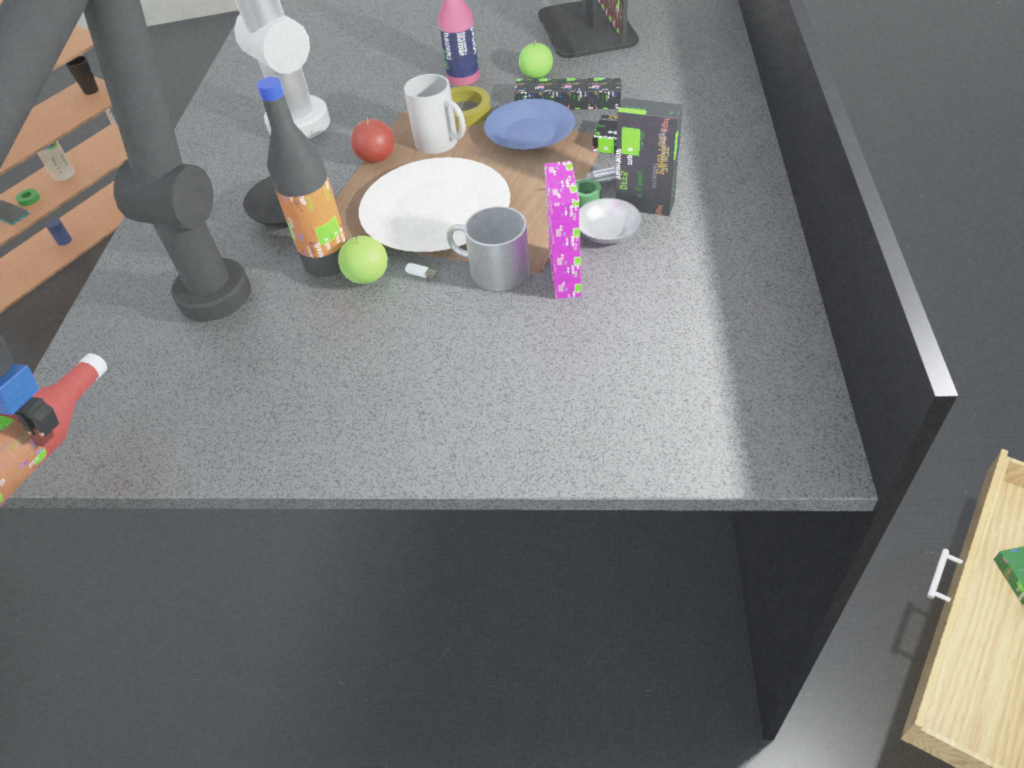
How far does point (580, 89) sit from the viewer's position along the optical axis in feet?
4.818

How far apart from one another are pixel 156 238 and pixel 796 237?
3.370 ft

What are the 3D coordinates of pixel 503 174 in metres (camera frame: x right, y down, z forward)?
(-0.014, -0.357, 1.375)

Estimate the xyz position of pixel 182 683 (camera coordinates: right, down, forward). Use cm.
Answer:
(-70.1, 63.7, 171.5)

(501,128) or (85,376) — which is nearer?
(85,376)

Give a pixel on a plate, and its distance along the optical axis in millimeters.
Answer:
(529, 124), 1461 millimeters

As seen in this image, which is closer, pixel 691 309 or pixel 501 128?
pixel 691 309

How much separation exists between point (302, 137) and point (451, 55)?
0.556 meters

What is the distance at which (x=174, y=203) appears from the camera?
3.420 feet

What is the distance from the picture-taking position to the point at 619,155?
121.8cm

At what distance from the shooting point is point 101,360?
3.381ft

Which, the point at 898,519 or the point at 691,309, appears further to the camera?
the point at 898,519

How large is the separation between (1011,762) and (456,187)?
4.263 feet

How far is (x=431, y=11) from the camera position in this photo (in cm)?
180.0

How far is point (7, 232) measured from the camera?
2499mm

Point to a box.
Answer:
(648,154)

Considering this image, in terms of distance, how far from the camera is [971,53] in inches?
121.06

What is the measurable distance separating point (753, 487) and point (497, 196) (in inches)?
25.40

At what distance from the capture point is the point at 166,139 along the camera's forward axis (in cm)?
102.8
